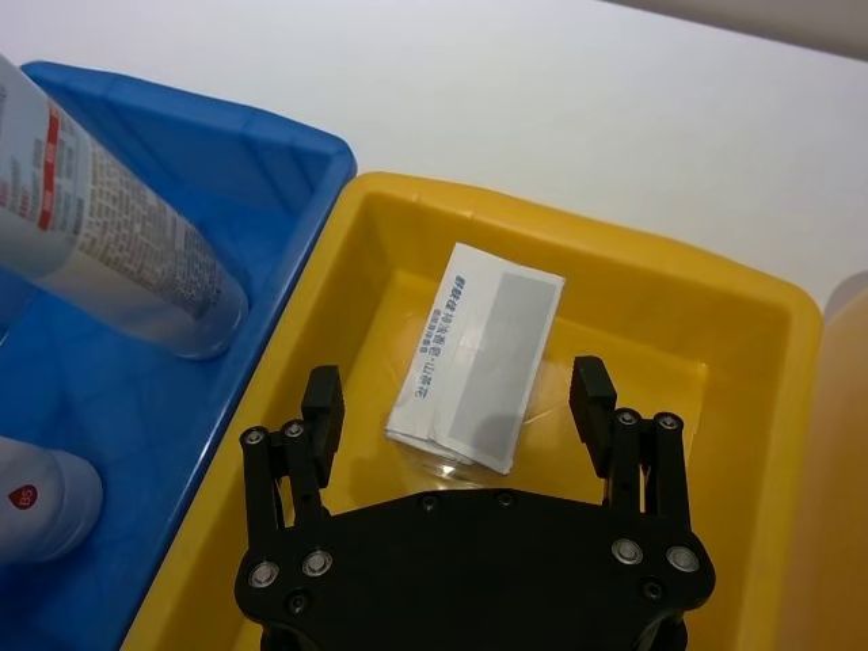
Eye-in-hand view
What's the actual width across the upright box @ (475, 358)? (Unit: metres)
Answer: about 0.031 metres
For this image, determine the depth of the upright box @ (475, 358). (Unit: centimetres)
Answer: about 13.4 centimetres
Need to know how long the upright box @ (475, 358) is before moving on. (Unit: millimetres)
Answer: about 54 millimetres
